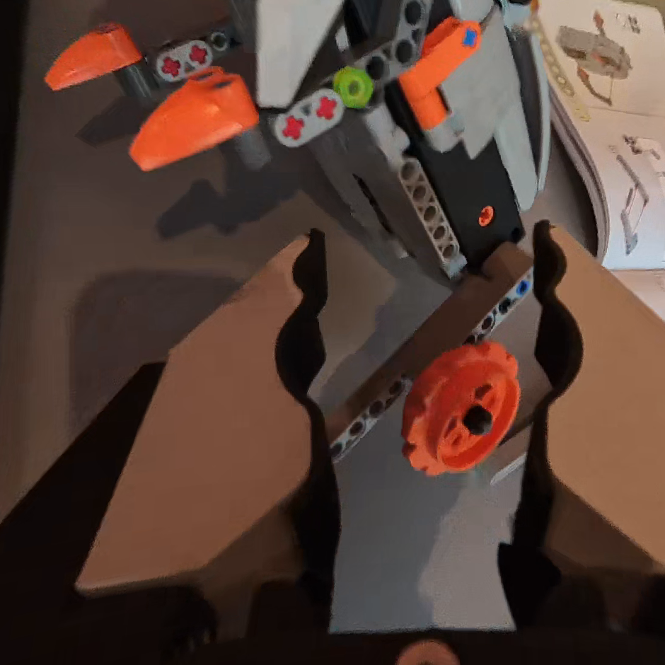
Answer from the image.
Input: Roughly how far is the open instruction booklet seen at (662, 131) from the grey beam seen at (463, 330) in the actual scene? (in cm) Return JSON.
Output: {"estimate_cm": 20.9}
Input: Roughly how far is the surface at (275, 537) from the surface at (70, 418) in the actual scene? (in cm) Return JSON.
Output: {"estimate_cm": 12.2}
Input: Roughly how far is the surface at (69, 482) from the surface at (548, 420) in the actual scene? (in cm) Return JSON.
Output: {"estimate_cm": 6.3}
Input: Roughly how far is the surface at (153, 272) from the surface at (484, 162) in the actual scene? (in cm) Return JSON.
Output: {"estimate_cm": 11.0}
